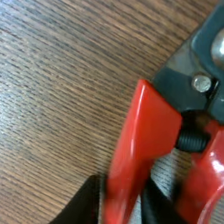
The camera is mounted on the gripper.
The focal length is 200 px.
1. how far away is the cutters at [215, 143] from the point at [121, 55]
Tell me briefly.
Just about 5 centimeters.
2. Give an estimate of the distance between the point at [91, 133] and the point at [38, 69]. Tell me briefly.
Just about 3 centimeters.
3. How far does the point at [91, 133] lie from the point of view of this shot? Answer in a sentence.
The point at [91, 133] sits about 9 centimeters away.
4. camera to the cutters at [215, 143] distance pls
Tell me briefly.
Roughly 7 centimeters.
5. Give me the depth of the point at [45, 57]. Answer in a sentence.
Its depth is about 8 centimeters.
